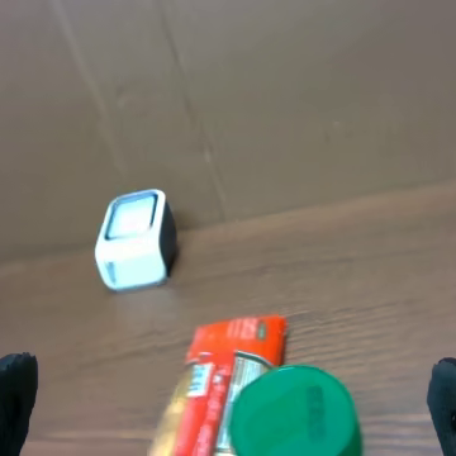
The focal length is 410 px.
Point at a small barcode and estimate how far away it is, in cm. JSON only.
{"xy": [196, 390], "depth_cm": 28.7}
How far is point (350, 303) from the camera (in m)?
0.394
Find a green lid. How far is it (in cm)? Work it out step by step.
Pixel: (293, 418)
Edges: (232, 411), (354, 411)
Size in the image = 354 − 232 = 122 px
Real size ≈ 6.1 cm
Depth = focal length × real size ÷ size in the image = 410 × 6.1 ÷ 122 = 20.5 cm
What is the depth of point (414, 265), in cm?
41.8
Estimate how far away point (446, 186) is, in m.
0.555
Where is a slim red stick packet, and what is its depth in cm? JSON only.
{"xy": [236, 347], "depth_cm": 32.3}
